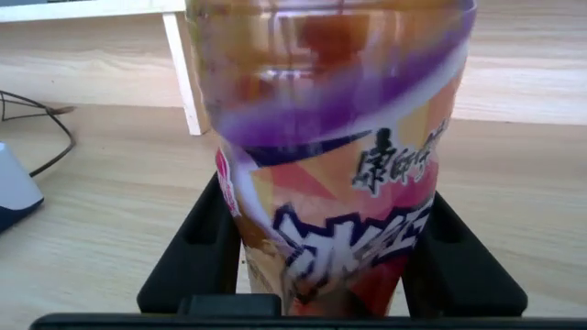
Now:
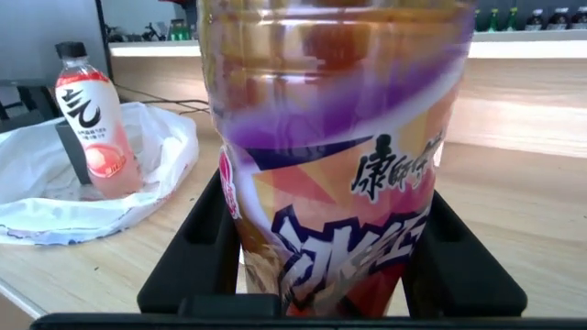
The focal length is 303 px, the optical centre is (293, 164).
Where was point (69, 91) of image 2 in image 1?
out of view
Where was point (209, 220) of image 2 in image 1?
on the gripper
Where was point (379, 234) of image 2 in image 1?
on the gripper
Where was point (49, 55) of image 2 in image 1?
out of view
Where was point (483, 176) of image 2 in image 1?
hidden
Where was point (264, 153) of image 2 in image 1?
on the gripper
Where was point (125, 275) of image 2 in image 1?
out of view
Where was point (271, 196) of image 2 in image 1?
moved
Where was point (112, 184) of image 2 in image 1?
out of view
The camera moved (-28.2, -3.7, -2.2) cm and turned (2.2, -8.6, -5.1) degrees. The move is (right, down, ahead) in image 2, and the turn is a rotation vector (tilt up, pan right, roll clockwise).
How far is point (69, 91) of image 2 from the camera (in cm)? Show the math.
In image 1: out of view, so can't triangulate
Estimated depth ≈ 36.5 cm
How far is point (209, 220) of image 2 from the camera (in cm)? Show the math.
In image 1: it moves with the camera, so can't triangulate
Estimated depth ≈ 9.0 cm
